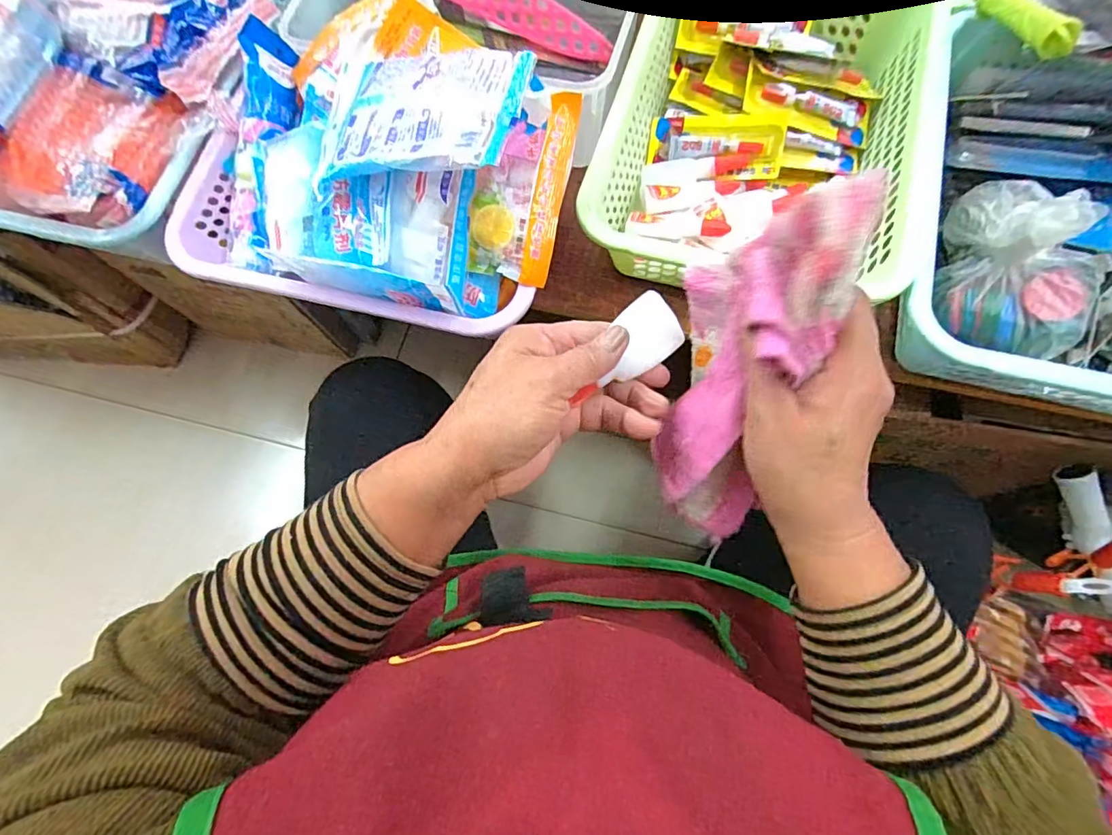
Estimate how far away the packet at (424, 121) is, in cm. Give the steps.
Opposite edges: (318, 192), (535, 56)
Actual span ≈ 18.4 cm
Span in pixels = √((535 - 318)² + (192 - 56)²) = 256 px
Focal length ≈ 520 px
Depth = focal length · actual span / span in pixels = 520 · 18.4 / 256 = 37.4 cm
